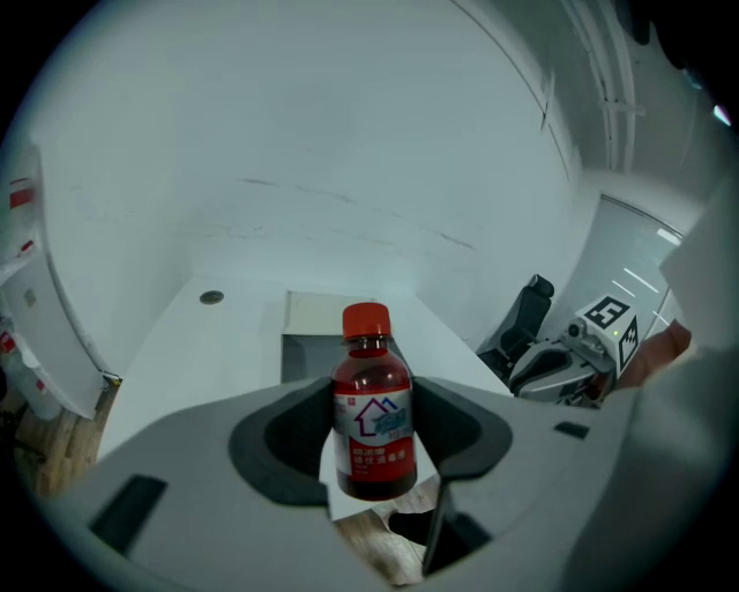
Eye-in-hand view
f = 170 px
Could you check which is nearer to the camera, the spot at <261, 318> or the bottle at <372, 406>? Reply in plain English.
That would be the bottle at <372, 406>.

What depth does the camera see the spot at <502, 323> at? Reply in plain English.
Depth: 1.517 meters.

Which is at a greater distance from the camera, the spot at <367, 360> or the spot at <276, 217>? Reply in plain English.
The farther one is the spot at <276, 217>.

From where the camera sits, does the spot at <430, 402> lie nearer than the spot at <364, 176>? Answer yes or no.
Yes

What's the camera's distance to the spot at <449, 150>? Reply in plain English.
That's 0.478 meters.

